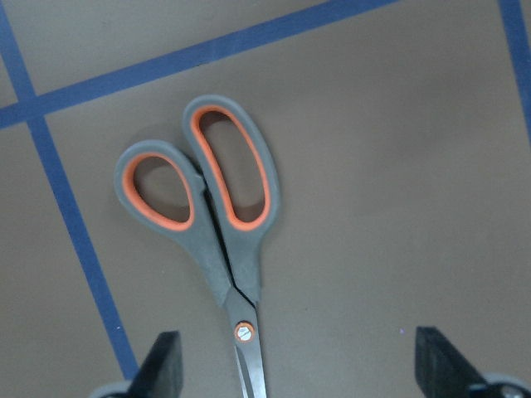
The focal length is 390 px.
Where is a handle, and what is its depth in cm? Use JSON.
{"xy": [242, 235], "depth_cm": 18.5}
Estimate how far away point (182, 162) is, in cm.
17.9
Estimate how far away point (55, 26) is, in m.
0.174
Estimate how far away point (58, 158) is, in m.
0.182
